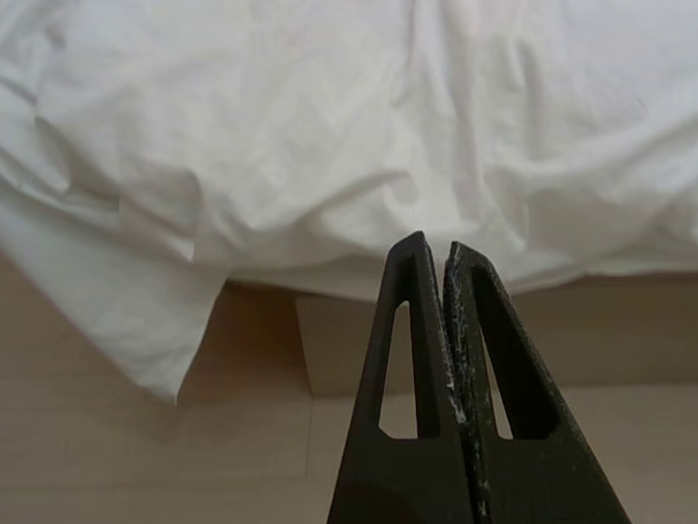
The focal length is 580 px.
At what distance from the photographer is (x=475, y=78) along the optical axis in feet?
1.501

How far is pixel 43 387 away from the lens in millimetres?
940

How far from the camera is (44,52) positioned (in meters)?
0.497

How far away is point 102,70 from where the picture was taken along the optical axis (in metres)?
0.469

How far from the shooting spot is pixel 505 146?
470mm

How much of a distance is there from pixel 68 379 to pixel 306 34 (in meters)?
0.724

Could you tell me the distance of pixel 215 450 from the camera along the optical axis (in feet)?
2.729

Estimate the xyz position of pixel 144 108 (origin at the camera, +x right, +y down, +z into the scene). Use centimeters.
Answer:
(-15.4, -11.6, 46.2)

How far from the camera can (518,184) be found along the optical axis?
0.467m

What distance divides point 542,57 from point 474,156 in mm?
92

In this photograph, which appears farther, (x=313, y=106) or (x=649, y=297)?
(x=649, y=297)

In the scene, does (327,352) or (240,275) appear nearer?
(240,275)

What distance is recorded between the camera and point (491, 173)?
47.2 centimetres

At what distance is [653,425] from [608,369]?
3.94 inches

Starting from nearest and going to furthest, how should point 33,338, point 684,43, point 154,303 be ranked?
point 684,43, point 154,303, point 33,338

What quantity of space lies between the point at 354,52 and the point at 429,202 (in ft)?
0.436

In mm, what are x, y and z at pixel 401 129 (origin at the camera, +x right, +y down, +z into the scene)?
(43, -106, 473)

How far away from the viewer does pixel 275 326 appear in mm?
1004

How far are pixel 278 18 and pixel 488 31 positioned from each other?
16.7cm

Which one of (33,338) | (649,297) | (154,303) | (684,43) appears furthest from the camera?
(33,338)

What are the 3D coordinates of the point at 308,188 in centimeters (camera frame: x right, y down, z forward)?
(-3.0, -5.6, 45.8)

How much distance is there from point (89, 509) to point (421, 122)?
26.08 inches

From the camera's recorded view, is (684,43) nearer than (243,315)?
Yes
